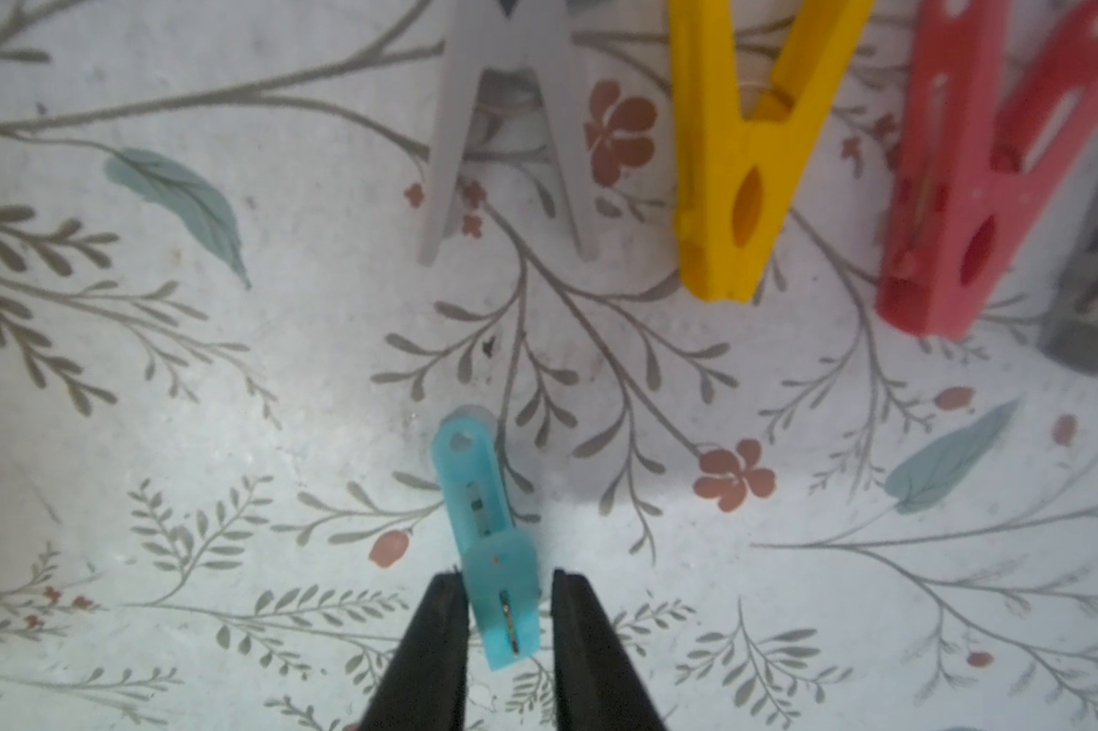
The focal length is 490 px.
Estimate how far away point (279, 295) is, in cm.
9.1
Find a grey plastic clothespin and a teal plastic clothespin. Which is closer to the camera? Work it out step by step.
Grey plastic clothespin: pixel (511, 27), depth ≈ 6.8 cm
Teal plastic clothespin: pixel (496, 582), depth ≈ 9.7 cm
Comparison: 6.8 < 9.7
Closer: grey plastic clothespin
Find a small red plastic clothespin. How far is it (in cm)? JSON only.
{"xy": [985, 158], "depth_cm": 7.8}
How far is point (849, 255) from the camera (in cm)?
9.5
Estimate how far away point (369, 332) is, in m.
0.095
